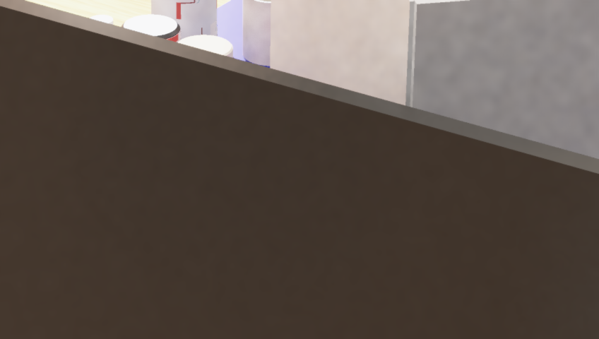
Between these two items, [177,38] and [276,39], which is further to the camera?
[177,38]

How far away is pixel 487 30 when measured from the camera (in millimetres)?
1521

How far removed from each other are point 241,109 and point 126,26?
41.39 inches

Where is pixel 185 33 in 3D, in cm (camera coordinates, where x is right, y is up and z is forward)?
(-14.9, 17.7, 273.8)

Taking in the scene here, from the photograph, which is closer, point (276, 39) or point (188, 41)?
point (276, 39)

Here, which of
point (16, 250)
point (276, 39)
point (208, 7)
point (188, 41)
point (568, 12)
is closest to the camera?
point (568, 12)

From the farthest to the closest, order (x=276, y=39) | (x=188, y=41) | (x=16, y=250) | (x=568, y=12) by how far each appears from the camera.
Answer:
(x=188, y=41), (x=276, y=39), (x=16, y=250), (x=568, y=12)

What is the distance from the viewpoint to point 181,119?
5.246 ft

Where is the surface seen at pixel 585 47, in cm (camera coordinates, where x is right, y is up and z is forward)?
(21.1, 9.0, 154.5)

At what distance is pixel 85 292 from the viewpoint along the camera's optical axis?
1731mm

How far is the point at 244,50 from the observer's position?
2774 mm

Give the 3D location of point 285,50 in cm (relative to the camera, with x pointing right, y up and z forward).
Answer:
(-1.3, 11.2, 197.4)

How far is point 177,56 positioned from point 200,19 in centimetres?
116.4

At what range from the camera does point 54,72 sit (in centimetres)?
165.2

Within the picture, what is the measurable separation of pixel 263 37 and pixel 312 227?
3.907 ft

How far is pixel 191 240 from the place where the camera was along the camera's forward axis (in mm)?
1643

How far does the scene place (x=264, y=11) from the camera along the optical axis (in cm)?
272.4

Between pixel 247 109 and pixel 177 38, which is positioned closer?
pixel 247 109

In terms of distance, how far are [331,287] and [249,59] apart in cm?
121.0

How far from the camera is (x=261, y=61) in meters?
2.758

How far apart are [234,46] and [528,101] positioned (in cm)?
128.6

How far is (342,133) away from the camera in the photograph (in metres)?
1.521

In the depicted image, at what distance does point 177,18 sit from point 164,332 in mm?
1081
